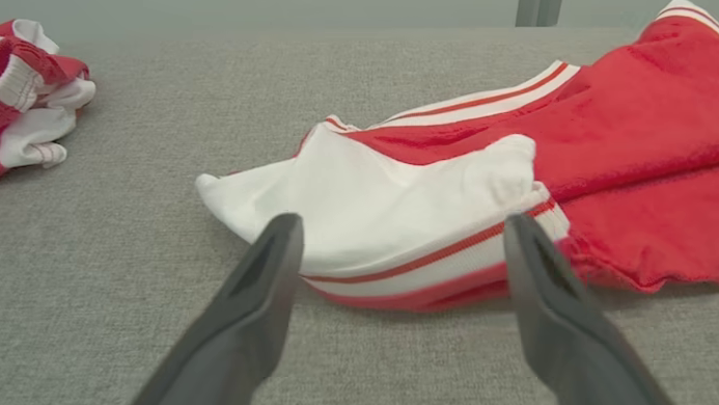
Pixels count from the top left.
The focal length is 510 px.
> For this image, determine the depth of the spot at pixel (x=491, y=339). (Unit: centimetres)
18.1 centimetres
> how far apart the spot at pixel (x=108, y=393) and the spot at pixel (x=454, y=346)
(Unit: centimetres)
12.1 centimetres
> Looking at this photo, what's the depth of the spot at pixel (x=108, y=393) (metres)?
0.177 metres
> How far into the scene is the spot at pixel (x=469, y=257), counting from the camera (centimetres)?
17.5 centimetres
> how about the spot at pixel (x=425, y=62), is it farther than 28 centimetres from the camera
yes
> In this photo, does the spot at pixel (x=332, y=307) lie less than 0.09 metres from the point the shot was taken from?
no
